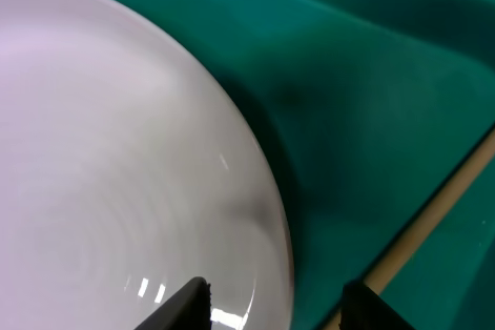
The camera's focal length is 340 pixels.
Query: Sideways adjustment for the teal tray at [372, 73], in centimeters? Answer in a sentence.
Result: The TCP must translate sideways to align with the teal tray, by 3cm right.
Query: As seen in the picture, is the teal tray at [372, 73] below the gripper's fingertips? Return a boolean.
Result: False.
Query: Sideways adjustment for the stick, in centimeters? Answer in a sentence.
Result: The TCP must translate sideways to align with the stick, by 4cm right.
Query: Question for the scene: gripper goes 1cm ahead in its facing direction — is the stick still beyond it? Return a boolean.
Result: True
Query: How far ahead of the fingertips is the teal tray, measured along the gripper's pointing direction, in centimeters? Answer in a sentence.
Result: To be level with the teal tray, the gripper must still advance 5cm.
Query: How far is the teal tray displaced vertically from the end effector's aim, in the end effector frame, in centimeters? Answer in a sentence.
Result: According to the wrist camera, the teal tray sits relative to the claw's center line at 5cm up.
